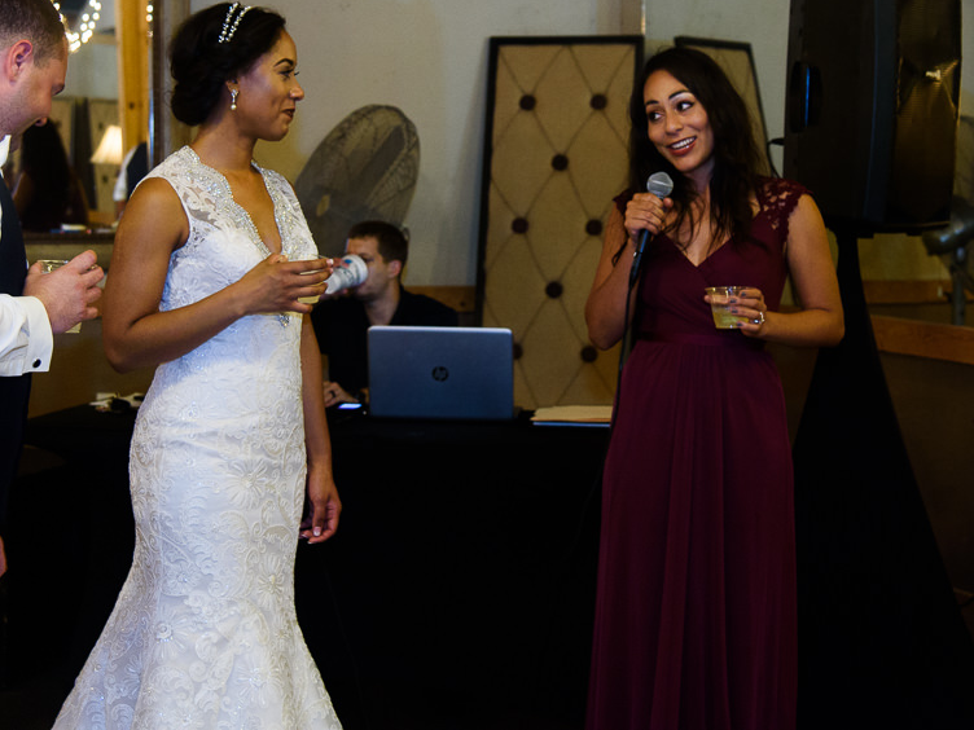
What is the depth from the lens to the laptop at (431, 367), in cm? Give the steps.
Edges: (369, 371), (513, 373)
Actual span parallel to the image plane ≈ 38.7 cm
Span in the image = sqrt((513 - 369)^2 + (373 - 371)^2) = 144 px
Focal length ≈ 1290 px
Distance from the camera = focal length * actual span / span in the image = 1290 * 38.7 / 144 = 346.7 cm
